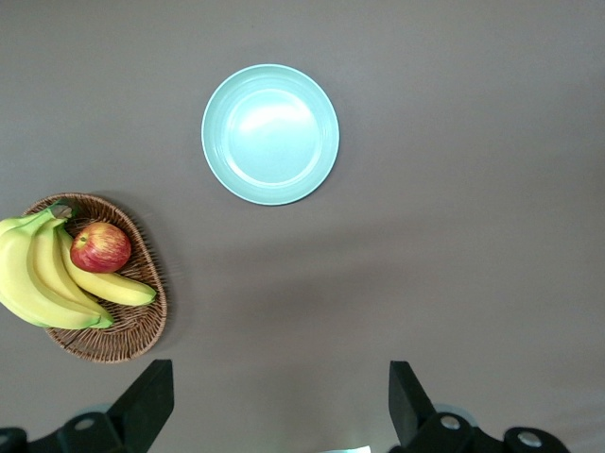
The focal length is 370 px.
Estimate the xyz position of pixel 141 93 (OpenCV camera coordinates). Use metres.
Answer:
(-0.241, -0.201, 0.534)

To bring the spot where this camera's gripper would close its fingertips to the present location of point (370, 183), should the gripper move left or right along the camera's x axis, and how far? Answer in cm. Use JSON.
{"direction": "right", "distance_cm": 10.9}

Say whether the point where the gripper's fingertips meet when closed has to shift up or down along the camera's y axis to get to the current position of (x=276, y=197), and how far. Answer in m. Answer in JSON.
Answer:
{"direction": "up", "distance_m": 0.112}

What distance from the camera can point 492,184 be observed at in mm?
562

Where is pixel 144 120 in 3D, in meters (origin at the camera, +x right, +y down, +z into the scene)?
(-0.240, -0.164, 0.541)

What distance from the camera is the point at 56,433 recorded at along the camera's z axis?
0.104m

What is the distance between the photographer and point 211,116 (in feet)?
1.727

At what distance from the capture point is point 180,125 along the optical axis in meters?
0.543

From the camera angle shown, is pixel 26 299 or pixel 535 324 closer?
pixel 26 299

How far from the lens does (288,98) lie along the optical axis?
1.750ft

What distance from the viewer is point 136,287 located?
21.85 inches

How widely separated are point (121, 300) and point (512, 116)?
2.128ft

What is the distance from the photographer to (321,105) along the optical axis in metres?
0.525

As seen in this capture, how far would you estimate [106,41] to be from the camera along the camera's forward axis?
1.707ft

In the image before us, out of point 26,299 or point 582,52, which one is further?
point 582,52

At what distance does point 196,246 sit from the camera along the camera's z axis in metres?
0.579

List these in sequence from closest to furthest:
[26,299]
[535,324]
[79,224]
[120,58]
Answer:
[26,299] → [120,58] → [79,224] → [535,324]

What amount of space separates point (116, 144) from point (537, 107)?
63.2cm

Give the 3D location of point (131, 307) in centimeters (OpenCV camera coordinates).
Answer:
(-28.2, 12.5, 59.3)

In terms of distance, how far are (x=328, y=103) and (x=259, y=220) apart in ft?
0.663

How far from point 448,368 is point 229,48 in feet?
2.031

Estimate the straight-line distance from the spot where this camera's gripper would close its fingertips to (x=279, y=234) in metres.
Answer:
0.417

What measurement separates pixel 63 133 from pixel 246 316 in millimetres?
395

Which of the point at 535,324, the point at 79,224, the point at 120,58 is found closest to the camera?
the point at 120,58

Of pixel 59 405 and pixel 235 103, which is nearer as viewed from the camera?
pixel 235 103

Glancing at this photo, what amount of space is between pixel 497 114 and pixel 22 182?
28.72 inches

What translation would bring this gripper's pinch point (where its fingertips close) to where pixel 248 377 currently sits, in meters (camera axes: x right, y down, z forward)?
(-0.088, 0.188, 0.460)
